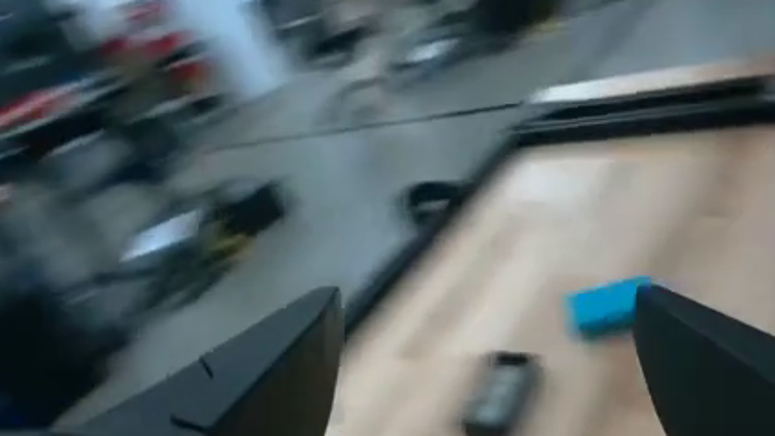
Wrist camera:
Q1. Should someone who says the teal block at [606, 305] appears right of the gripper in the wrist camera view be corrected?
A1. no

Q2. If only the right half of the picture were kept, would the teal block at [606, 305] be cropped out?
A2. no

